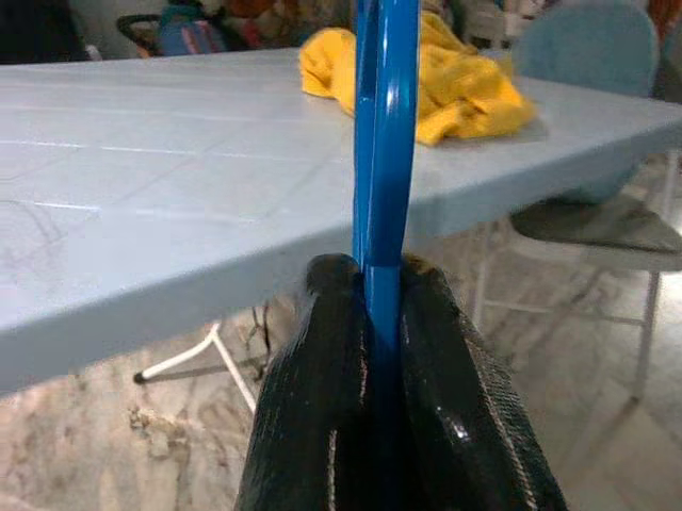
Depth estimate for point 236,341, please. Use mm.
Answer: Around 1100 millimeters
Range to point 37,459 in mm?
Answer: Around 880 millimeters
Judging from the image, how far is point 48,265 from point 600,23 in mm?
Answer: Around 1137 millimeters
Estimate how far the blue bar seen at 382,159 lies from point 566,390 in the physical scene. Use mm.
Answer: Around 1141 millimeters
